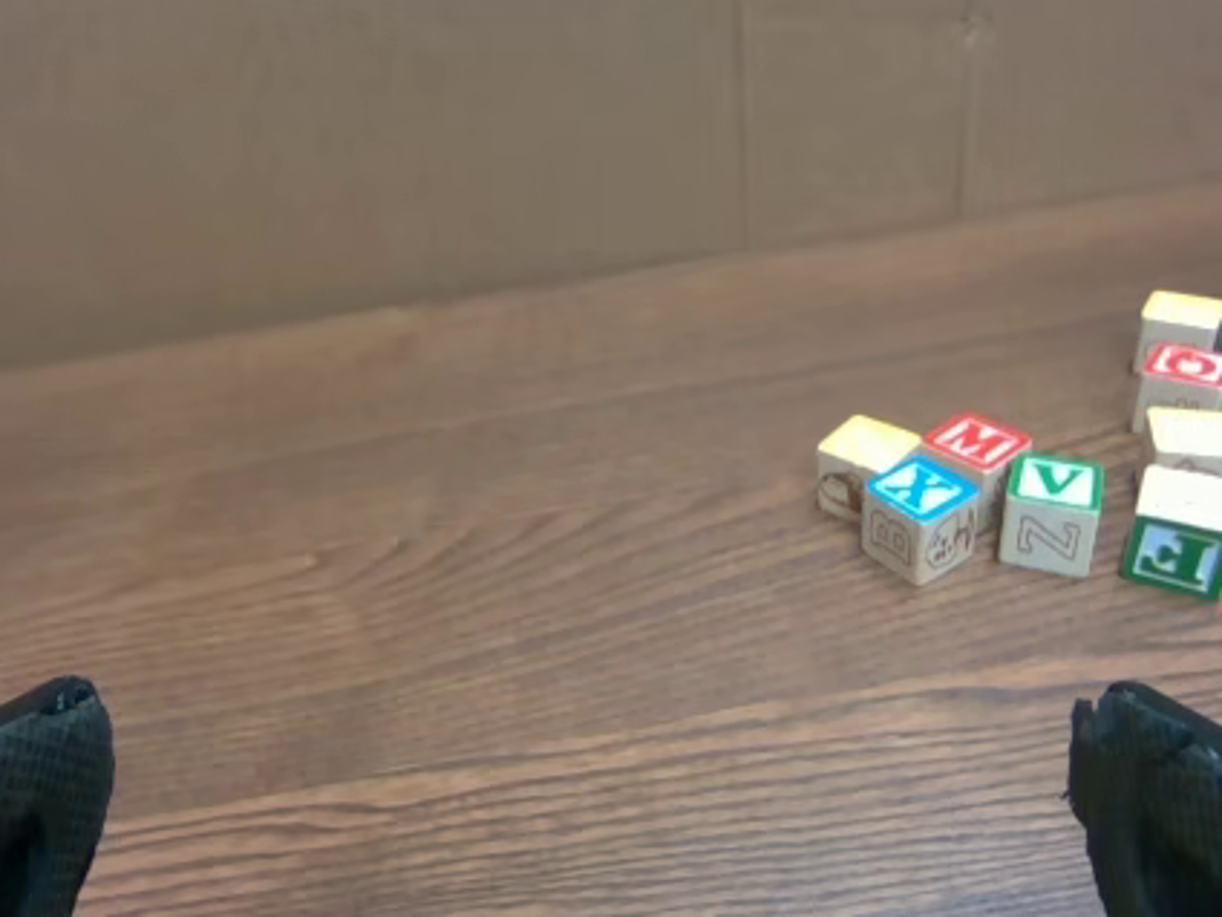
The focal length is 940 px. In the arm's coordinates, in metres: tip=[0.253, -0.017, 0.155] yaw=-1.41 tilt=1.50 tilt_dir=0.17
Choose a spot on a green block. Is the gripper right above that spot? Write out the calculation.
Green block: pixel (1180, 555)
Going straight down, the gripper lands: below the image
Error right in the image ≈ 0.184 m
Error up in the image ≈ 0.180 m
Image right, in the arm's axes = (cos(yaw), sin(yaw)) = (cos(-1.41), sin(-1.41)) = (0.160, -0.987)
Image up, in the arm's axes = (-sin(yaw), cos(yaw)) = (0.987, 0.160)
Move = error right × image right + error up × image up = 0.184 × (0.160, -0.987) + 0.180 × (0.987, 0.160) = (0.207, -0.153) m
Target = tip + move = (0.253, -0.017) + (0.207, -0.153) = (0.460, -0.170) m
Distance to move = √(0.207² + (-0.153)²) = 0.257 m
Lined up (within 0.02 m)? 0.257 ≥ 0.02, so no
